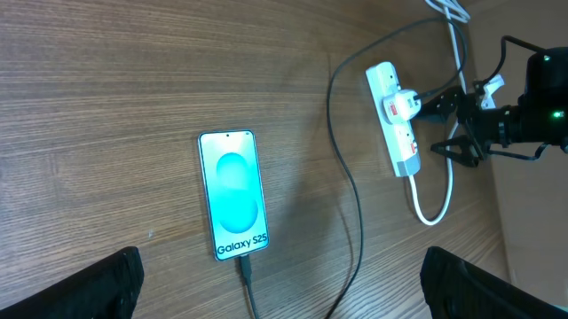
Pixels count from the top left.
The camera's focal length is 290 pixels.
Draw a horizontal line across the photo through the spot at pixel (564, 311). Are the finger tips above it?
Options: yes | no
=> yes
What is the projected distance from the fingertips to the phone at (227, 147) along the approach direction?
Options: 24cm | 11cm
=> 24cm
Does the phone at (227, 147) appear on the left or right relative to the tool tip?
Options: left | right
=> left
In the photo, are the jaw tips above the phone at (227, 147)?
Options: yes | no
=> no
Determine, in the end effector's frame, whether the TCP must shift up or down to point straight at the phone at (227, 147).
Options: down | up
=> down
